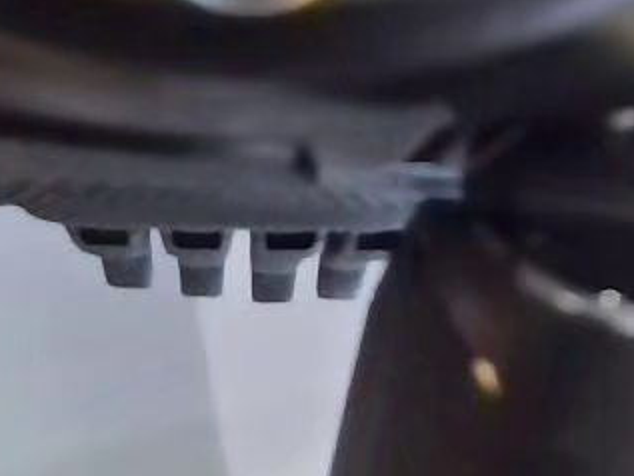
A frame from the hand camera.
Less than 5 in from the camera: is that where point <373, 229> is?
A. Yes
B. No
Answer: A.
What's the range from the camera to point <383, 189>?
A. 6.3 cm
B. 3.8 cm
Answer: A.
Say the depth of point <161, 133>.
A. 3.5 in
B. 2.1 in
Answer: B.
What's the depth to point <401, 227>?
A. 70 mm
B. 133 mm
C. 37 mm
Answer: A.
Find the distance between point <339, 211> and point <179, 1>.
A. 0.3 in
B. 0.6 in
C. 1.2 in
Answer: C.
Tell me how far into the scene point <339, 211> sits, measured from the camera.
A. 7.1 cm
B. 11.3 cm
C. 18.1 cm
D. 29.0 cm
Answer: A.
